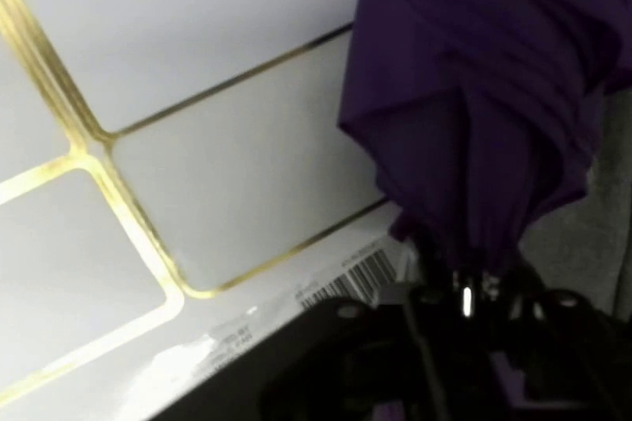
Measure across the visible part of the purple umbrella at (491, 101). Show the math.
True size ≈ 6.8 cm
Edges: (341, 101), (604, 101)
Size in pixels = 604 - 341 = 263 px
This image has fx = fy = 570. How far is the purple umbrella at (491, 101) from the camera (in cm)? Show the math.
Depth = focal length · true size / size in pixels = 570 · 6.8 / 263 = 14.7 cm
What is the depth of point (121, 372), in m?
0.18
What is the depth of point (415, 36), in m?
0.14
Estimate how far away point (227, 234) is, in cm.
17.4
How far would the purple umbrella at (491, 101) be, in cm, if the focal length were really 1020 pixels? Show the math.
Depth = focal length · true size / size in pixels = 1020 · 6.8 / 263 = 26.4 cm
